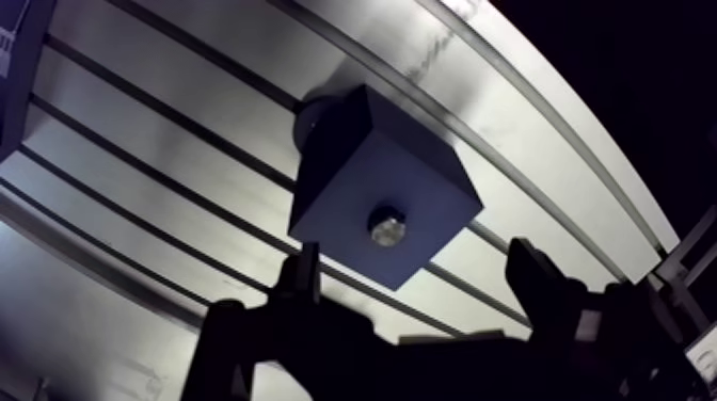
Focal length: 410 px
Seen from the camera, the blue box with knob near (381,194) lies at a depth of 200 millimeters.
